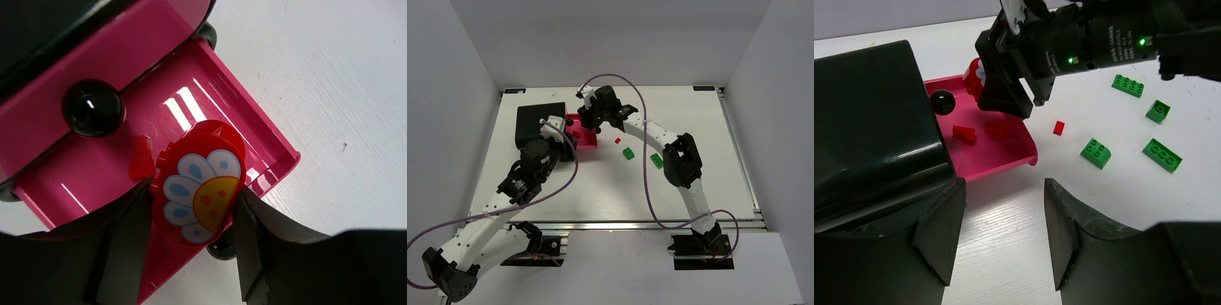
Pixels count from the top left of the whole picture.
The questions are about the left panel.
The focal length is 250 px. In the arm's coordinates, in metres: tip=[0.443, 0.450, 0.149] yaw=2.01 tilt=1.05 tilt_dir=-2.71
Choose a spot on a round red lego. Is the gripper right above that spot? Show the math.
Round red lego: at (200, 181)
Going straight down, the gripper lands at: (193, 183)
Gap right in the image ≈ 0.004 m
Gap up in the image ≈ 0.000 m
Image right, in the arm's axes = (cos(yaw), sin(yaw)) = (cos(2.01), sin(2.01)) = (-0.425, 0.905)
Image up, in the arm's axes = (-sin(yaw), cos(yaw)) = (-0.905, -0.425)
Move = gap right × image right + gap up × image up = 0.004 × (-0.425, 0.905) + 0.000 × (-0.905, -0.425) = (-0.002, 0.004) m
New position = tip + move = (0.443, 0.450) + (-0.002, 0.004) = (0.441, 0.454) m
Length of the move = √((-0.002)² + 0.004²) = 0.004 m
Lined up (within 0.02 m)? 0.004 < 0.02, so yes
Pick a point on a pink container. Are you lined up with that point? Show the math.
Pink container: at (76, 184)
Going straight down, the gripper lands at: (193, 183)
Gap right in the image ≈ -0.098 m
Gap up in the image ≈ 0.002 m
Image right, in the arm's axes = (cos(yaw), sin(yaw)) = (cos(2.01), sin(2.01)) = (-0.425, 0.905)
Image up, in the arm's axes = (-sin(yaw), cos(yaw)) = (-0.905, -0.425)
Move = gap right × image right + gap up × image up = -0.098 × (-0.425, 0.905) + 0.002 × (-0.905, -0.425) = (0.040, -0.090) m
New position = tip + move = (0.443, 0.450) + (0.040, -0.090) = (0.483, 0.360) m
Length of the move = √(0.040² + (-0.090)²) = 0.098 m
Lined up (within 0.02 m)? 0.098 ≥ 0.02, so no
